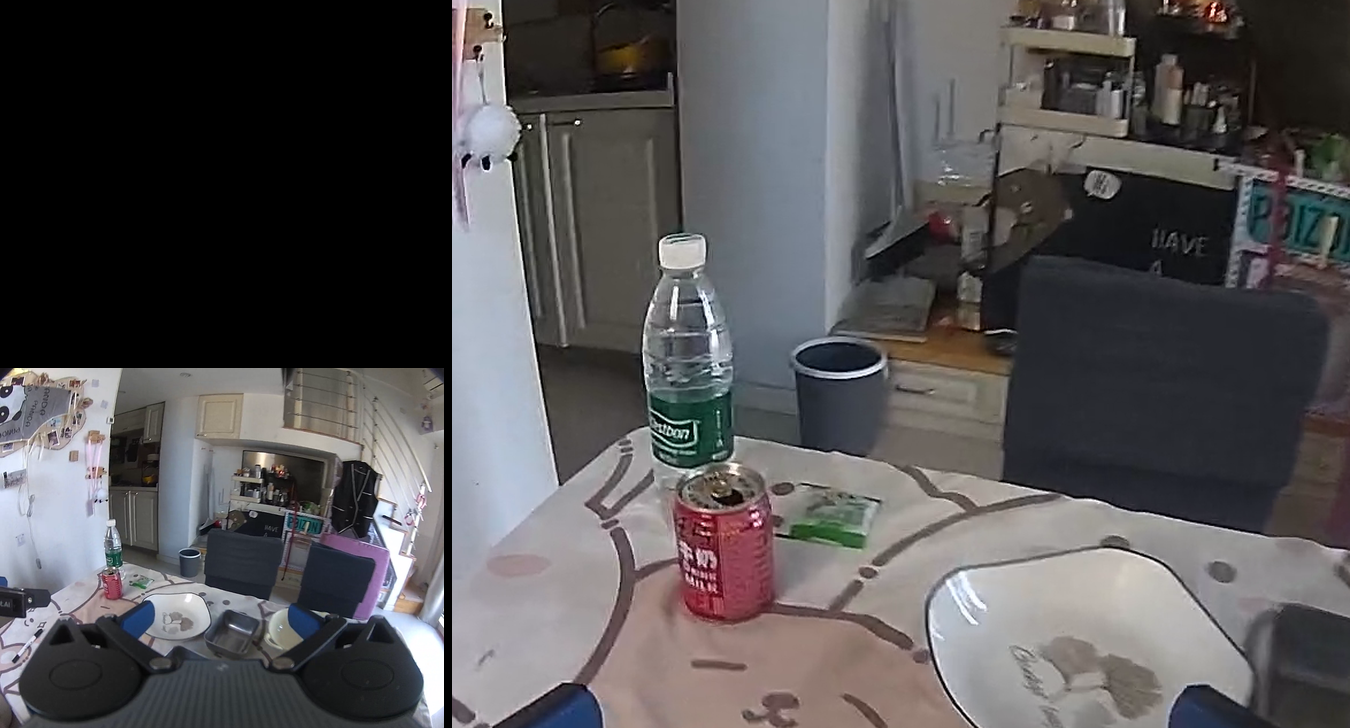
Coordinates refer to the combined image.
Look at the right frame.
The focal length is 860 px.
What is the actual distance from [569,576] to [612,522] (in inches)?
2.94

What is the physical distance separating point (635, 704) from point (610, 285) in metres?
2.25

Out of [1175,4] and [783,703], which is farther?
[1175,4]

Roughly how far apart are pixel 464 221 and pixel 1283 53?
2090 millimetres

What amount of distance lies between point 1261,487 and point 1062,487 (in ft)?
0.87

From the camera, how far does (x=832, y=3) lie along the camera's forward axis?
6.617ft

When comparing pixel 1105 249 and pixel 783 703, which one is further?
pixel 1105 249

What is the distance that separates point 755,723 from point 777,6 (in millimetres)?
1946

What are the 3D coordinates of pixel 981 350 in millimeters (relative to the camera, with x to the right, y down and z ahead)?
(219, -37, 2353)

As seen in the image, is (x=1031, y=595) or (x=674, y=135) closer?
(x=1031, y=595)

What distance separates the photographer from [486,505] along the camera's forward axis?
3.838 feet

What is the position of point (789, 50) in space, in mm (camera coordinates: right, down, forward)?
(-276, -808, 2080)

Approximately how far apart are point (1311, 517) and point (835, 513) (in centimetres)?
176.3

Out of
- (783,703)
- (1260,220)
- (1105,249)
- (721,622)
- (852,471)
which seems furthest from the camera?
(1105,249)

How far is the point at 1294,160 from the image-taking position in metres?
1.92

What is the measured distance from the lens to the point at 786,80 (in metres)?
2.12

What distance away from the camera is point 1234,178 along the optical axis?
76.28 inches

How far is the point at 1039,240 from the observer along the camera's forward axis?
2.21 m

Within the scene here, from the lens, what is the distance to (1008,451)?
109.1 centimetres

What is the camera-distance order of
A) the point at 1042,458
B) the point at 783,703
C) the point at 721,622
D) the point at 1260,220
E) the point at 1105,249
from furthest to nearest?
1. the point at 1105,249
2. the point at 1260,220
3. the point at 1042,458
4. the point at 721,622
5. the point at 783,703

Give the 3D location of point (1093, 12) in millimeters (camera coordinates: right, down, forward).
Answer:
(477, -896, 2007)

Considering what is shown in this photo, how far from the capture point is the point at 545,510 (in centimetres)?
67.1

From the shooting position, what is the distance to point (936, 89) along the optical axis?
2.52 m
